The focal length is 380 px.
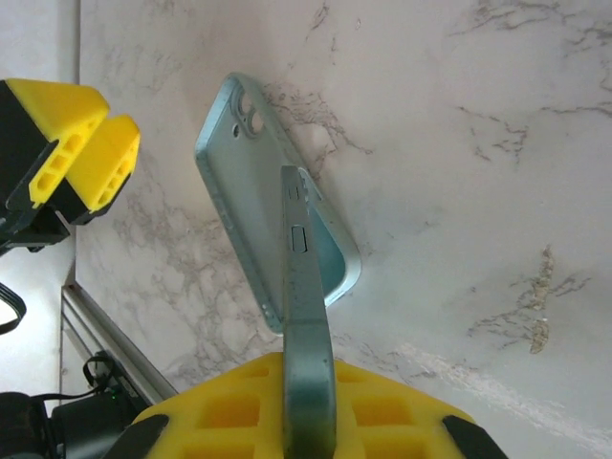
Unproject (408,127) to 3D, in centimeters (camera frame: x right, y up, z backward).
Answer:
(4.3, 4.3, -15.5)

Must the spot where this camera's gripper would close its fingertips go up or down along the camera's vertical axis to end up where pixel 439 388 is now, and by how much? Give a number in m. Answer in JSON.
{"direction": "down", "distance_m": 0.026}

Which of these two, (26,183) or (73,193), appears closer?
(26,183)

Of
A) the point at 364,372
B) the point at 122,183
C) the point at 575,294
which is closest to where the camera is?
the point at 364,372

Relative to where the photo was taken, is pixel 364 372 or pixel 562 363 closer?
pixel 364 372

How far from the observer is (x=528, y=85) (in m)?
0.123

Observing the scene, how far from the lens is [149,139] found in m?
0.346

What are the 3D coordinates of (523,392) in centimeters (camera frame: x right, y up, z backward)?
(7.4, -5.4, -12.7)

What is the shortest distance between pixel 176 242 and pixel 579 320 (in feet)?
0.904

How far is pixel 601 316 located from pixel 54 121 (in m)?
0.229

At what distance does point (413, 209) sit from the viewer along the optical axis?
155mm

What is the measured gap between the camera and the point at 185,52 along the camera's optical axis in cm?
29.1

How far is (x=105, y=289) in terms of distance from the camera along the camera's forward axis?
454mm

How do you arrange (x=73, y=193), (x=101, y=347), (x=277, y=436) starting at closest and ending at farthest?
(x=277, y=436), (x=73, y=193), (x=101, y=347)

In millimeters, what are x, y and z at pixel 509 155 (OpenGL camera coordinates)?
(70, 27, -128)

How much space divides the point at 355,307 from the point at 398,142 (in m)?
0.078

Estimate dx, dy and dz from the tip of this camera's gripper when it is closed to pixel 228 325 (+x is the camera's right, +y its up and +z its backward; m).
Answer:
(-0.054, -0.028, -0.166)

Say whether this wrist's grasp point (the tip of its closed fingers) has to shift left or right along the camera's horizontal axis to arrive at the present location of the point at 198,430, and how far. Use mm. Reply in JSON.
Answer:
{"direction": "left", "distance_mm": 18}

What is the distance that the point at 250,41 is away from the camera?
0.231 meters

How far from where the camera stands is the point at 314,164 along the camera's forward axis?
0.195m

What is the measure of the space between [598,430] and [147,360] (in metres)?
0.364

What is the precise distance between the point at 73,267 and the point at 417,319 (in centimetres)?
64.1

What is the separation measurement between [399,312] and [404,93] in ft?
0.303

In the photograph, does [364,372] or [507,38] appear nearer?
[364,372]

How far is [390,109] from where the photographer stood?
161mm

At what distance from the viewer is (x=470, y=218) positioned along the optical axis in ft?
0.453

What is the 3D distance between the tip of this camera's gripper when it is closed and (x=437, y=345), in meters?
0.077
